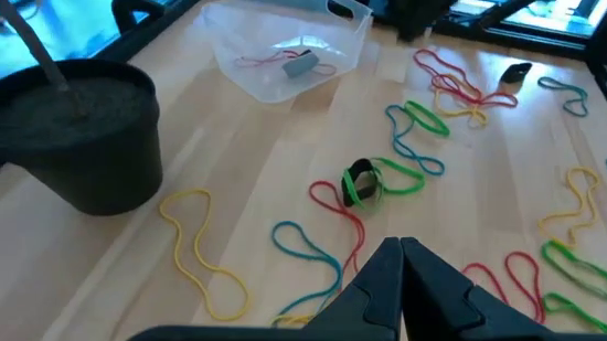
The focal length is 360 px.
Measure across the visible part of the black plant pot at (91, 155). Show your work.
Real size ≈ 13.2 cm
Edge pixels: (80, 60), (80, 210)
Size in the image = 210 − 60 = 150 px
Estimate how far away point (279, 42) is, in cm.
55.9
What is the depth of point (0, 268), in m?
0.28
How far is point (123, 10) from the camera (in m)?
0.54
